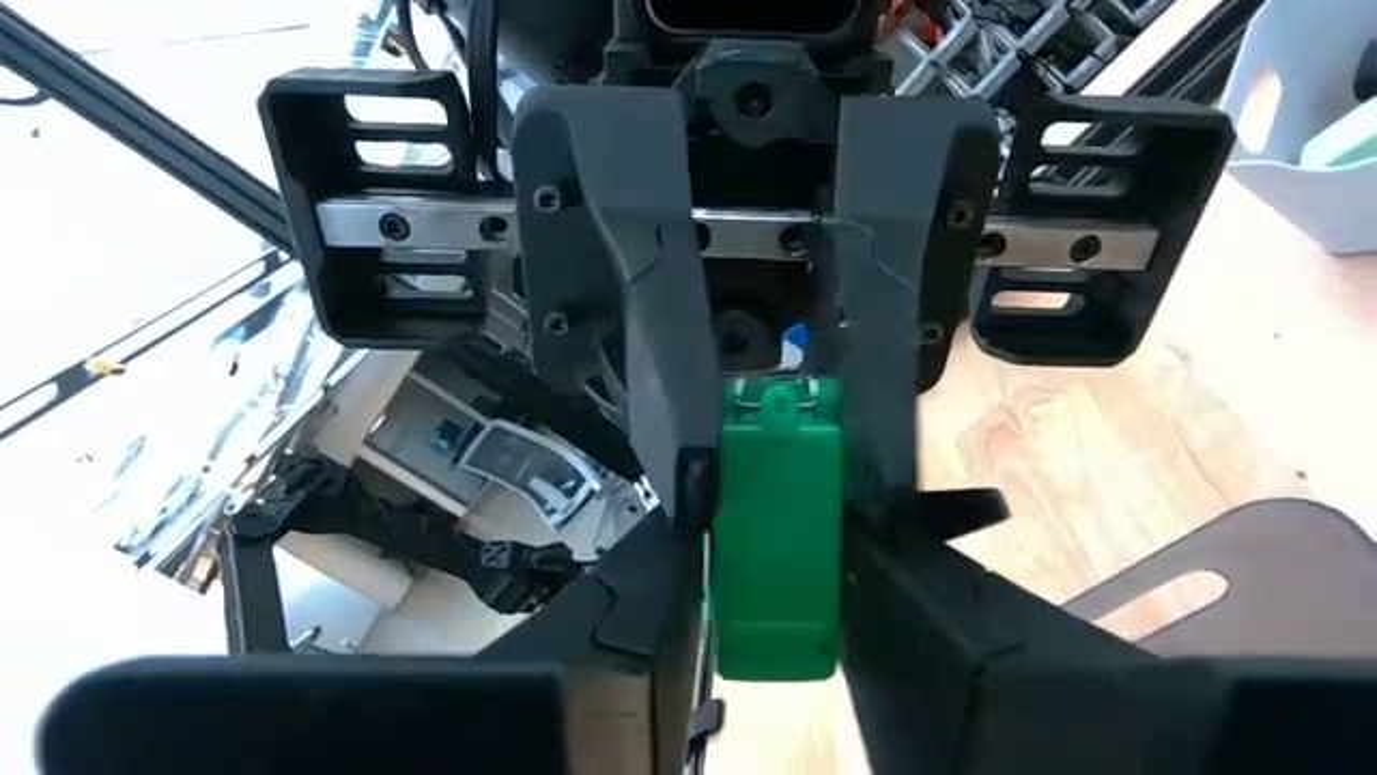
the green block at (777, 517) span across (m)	0.016
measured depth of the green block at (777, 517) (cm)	8.8
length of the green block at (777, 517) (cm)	3.9
